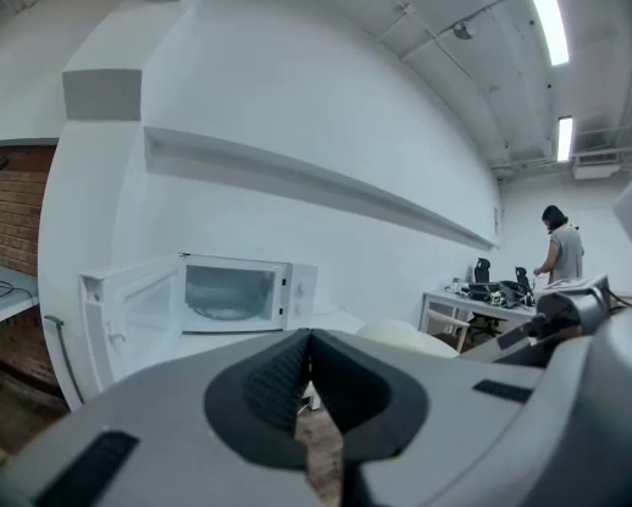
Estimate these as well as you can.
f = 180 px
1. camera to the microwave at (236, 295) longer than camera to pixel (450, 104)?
no
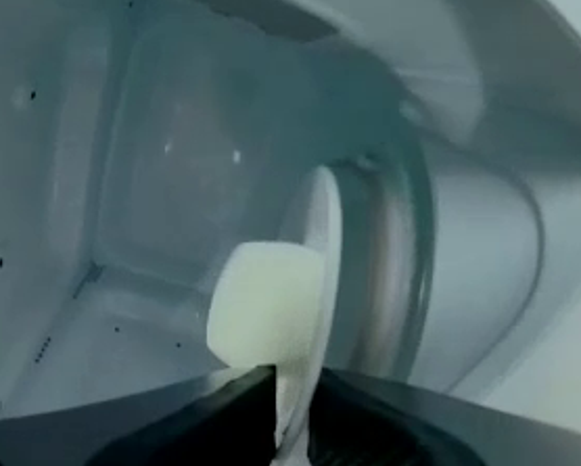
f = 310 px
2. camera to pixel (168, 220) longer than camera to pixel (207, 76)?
yes
